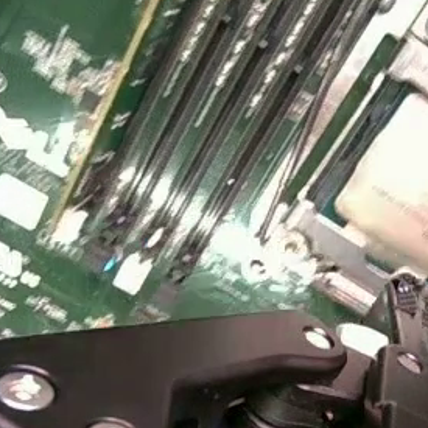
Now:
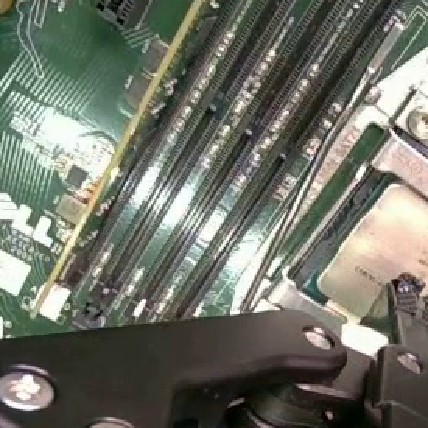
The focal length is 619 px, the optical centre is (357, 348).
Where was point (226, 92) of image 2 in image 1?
[239, 3]
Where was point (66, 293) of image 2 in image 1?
[82, 217]
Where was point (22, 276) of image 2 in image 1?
[38, 209]
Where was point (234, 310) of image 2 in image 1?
[252, 237]
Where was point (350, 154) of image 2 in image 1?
[366, 69]
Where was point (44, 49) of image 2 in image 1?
out of view
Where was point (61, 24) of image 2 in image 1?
out of view
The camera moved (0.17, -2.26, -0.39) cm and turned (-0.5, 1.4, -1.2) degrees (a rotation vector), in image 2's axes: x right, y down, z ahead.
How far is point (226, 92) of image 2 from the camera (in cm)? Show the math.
In image 1: (239, 3)
Lens distortion: small
Corrected for the turn = (239, 3) rotated by (0.5, -1.4, 1.2) degrees = (230, -8)
Shift in y = -8 - 92 = -100 px
Pixels from centre = -8 - 348 = -356 px
Depth = (focal length · move down - pixels from centre · move ahead) / shift = (619 · (-2.26) - (-356) · (-0.39)) / (-100) = (-1398.94 - 138.84) / (-100) = -1537.78 / (-100) = 15.4 cm
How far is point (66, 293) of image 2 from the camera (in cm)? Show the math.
In image 1: (82, 217)
Lens distortion: small
Corrected for the turn = (82, 217) rotated by (0.5, -1.4, 1.2) degrees = (66, 204)
Shift in y = 204 - 293 = -89 px
Pixels from centre = 204 - 348 = -144 px
Depth = (focal length · move down - pixels from centre · move ahead) / shift = (619 · (-2.26) - (-144) · (-0.39)) / (-89) = (-1398.94 - 56.16) / (-89) = -1455.1 / (-89) = 16.3 cm
